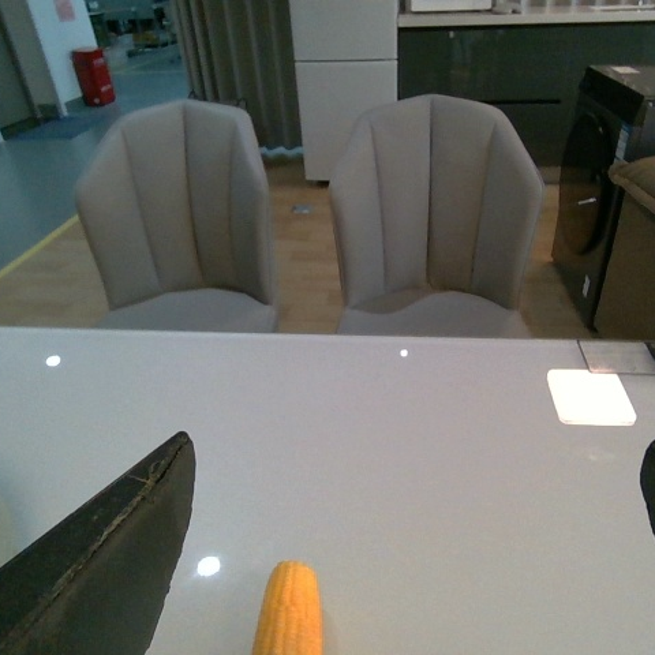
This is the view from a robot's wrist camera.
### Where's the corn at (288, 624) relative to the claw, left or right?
Left

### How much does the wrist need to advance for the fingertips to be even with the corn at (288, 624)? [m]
0.144 meters

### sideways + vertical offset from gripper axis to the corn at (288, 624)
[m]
0.066 meters left, 0.288 meters down

